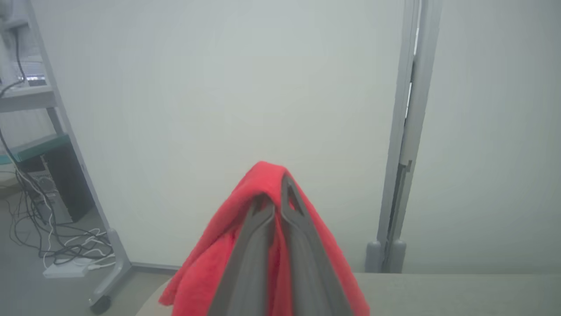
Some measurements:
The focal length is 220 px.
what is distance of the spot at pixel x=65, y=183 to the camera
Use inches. I'd estimate 43.8 inches.
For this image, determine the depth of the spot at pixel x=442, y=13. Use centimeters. About 43.2 centimeters from the camera.
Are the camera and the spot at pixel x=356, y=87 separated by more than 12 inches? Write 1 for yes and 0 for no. 1
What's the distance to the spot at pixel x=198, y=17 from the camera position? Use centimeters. Looks like 48.9 centimeters.
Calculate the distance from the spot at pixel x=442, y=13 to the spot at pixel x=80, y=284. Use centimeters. My estimate is 143.9 centimeters.
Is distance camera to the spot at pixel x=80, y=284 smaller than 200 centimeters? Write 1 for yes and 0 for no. 1
